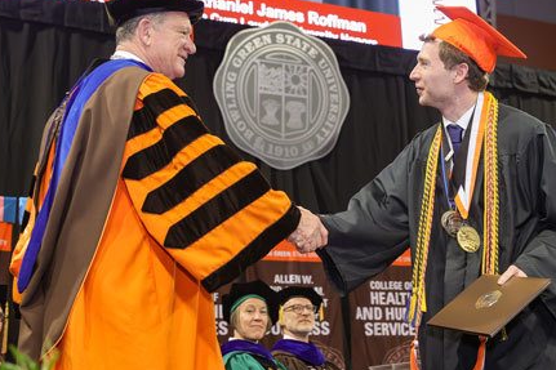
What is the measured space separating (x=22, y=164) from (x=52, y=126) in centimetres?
388

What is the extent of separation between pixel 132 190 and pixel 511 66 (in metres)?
7.12

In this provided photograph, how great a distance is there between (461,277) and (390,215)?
1.52ft

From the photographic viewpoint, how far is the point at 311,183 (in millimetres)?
7614

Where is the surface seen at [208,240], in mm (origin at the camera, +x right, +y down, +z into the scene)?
(-199, 158, 2486)

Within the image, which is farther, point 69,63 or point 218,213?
point 69,63

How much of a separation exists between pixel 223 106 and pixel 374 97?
5.32ft

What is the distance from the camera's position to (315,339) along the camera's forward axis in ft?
23.3

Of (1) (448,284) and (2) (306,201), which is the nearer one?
(1) (448,284)

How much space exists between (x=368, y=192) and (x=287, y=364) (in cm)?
315

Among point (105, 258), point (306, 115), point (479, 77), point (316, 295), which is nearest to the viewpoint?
point (105, 258)

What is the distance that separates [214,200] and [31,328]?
25.0 inches

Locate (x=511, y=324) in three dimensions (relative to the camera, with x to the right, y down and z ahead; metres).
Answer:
(0.70, 0.42, 2.62)

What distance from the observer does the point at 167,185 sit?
251 cm

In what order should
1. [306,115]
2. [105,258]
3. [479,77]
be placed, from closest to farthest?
[105,258] → [479,77] → [306,115]

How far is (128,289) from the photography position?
2.41 m

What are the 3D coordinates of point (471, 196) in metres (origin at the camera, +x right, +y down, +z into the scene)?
(0.61, 0.04, 2.75)

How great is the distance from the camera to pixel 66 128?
2.60 meters

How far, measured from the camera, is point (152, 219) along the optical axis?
8.06 feet

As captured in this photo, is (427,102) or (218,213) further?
(427,102)

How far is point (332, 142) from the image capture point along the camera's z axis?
7769mm

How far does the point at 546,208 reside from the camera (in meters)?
2.66

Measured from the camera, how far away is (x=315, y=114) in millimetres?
7751
